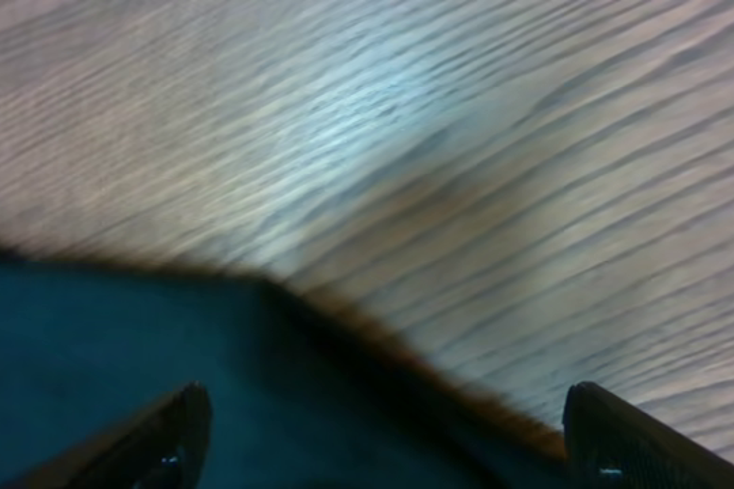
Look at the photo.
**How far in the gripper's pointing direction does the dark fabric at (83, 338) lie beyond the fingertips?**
7 cm.

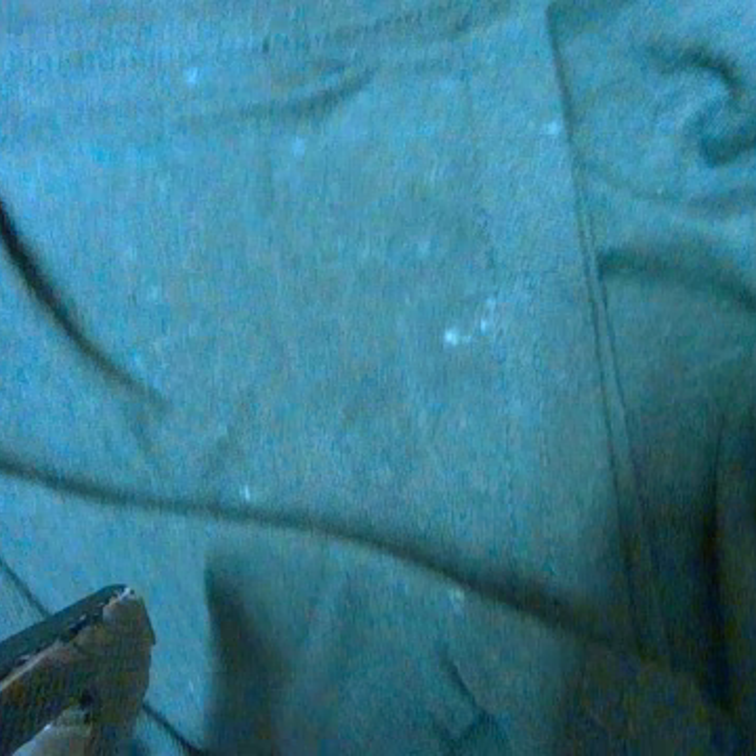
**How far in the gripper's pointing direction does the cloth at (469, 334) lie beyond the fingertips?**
5 cm.

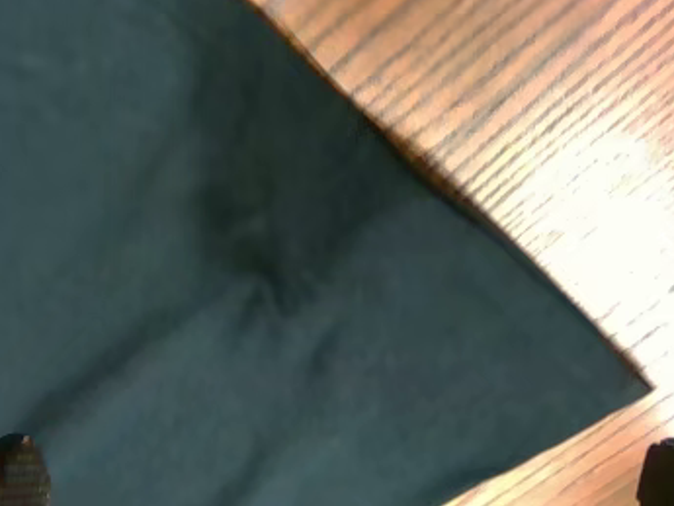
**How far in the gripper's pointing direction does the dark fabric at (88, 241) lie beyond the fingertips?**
13 cm.

